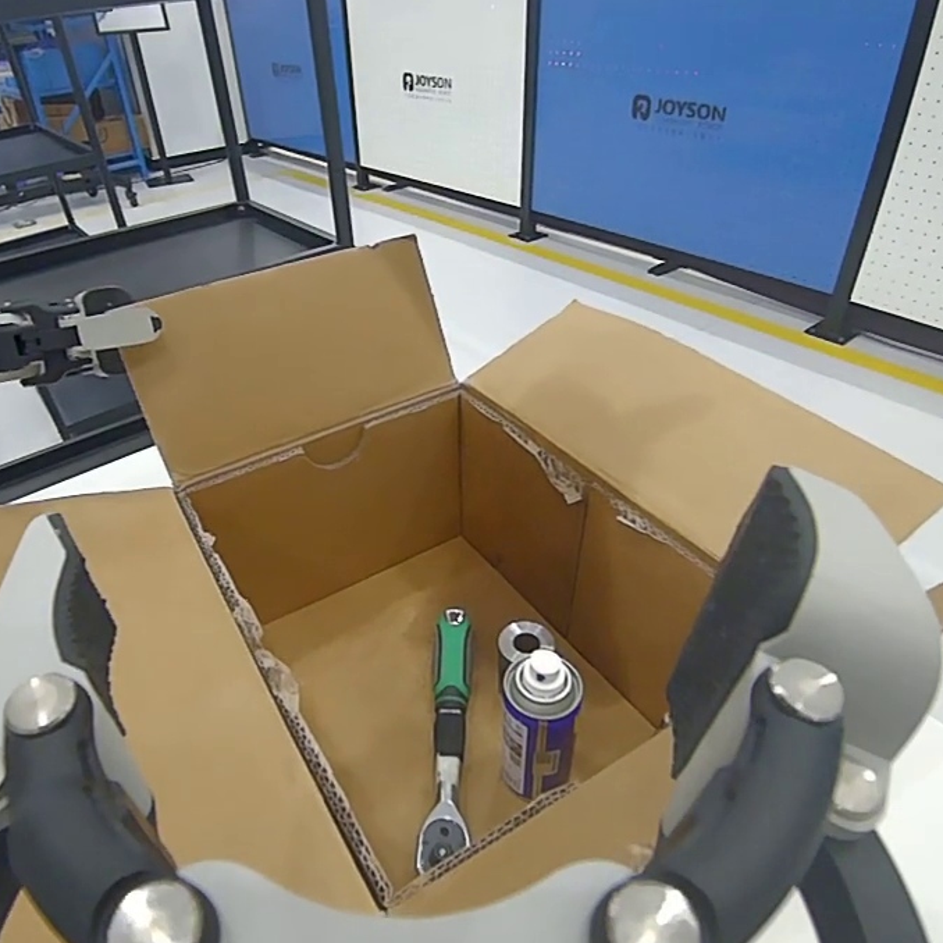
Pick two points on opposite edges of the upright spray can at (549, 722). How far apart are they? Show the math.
True size ~ 3.9 cm
Opposite edges: (504, 723), (577, 722)
Apparent size = sqrt((577 - 504)**2 + (723 - 722)**2) = 73 px
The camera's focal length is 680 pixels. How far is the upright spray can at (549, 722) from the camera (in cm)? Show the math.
Distance from the camera = focal length * true size / apparent size = 680 * 3.9 / 73 = 36.3 cm
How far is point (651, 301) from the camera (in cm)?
258.2
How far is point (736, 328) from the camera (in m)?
2.37
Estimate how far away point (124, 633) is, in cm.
33.0
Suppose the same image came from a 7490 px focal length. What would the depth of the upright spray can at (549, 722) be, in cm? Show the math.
Distance from the camera = focal length * true size / apparent size = 7490 * 3.9 / 73 = 400.2 cm
